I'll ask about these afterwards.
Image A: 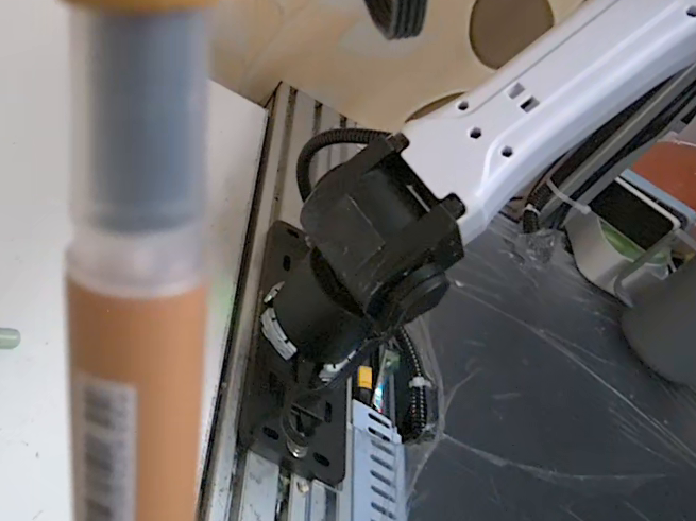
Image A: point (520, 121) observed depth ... 16.7 inches
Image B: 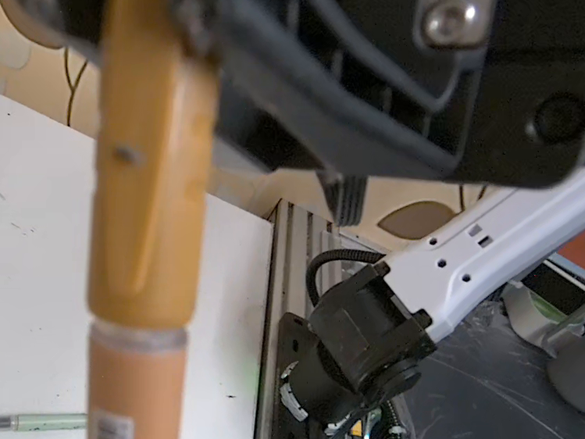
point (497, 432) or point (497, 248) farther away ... point (497, 432)
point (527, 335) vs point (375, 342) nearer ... point (375, 342)
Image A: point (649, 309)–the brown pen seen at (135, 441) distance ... 30.3 inches
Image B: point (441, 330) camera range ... 17.1 inches
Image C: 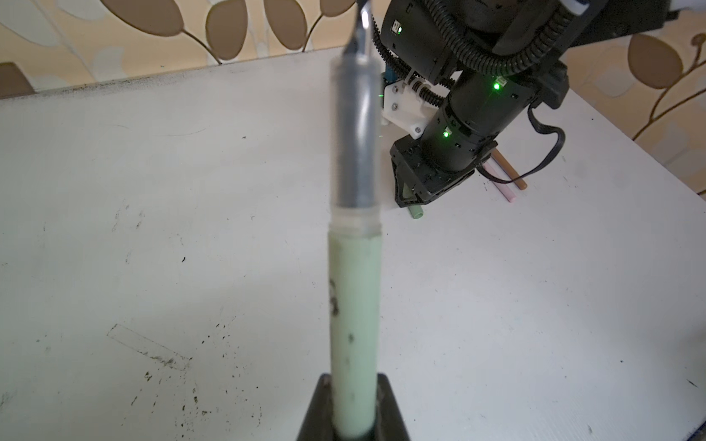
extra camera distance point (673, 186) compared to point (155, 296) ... 6.6 inches
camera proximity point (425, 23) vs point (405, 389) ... point (425, 23)
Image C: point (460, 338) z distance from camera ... 11.7 inches
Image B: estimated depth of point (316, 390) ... 18.9 inches
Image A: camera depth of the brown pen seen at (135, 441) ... 2.2 inches
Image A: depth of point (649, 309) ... 30.4 inches
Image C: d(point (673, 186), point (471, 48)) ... 20.4 inches
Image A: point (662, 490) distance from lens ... 26.0 inches
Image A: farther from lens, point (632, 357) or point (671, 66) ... point (632, 357)
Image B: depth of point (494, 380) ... 28.3 inches
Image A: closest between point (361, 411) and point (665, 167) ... point (361, 411)
